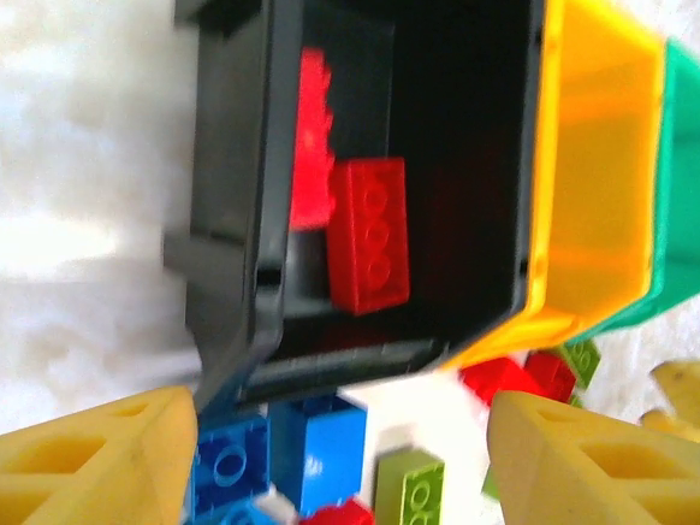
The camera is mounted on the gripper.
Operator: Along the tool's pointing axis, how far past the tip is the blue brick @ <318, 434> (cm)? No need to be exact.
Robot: 7 centimetres.
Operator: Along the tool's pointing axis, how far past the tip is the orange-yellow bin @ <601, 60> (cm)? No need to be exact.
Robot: 21 centimetres.
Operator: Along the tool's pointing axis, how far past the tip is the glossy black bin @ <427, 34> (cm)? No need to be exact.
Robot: 17 centimetres.
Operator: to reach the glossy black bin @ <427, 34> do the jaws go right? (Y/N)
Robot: Y.
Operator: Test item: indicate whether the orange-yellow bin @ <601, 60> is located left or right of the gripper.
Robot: Right.
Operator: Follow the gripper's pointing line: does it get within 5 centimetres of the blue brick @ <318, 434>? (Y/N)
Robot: N.
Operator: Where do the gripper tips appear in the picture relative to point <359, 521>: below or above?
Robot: Above.
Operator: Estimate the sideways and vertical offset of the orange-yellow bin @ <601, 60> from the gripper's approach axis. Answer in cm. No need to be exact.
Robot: 14 centimetres to the right, then 5 centimetres up.
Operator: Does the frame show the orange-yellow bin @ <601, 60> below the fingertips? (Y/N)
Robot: N.
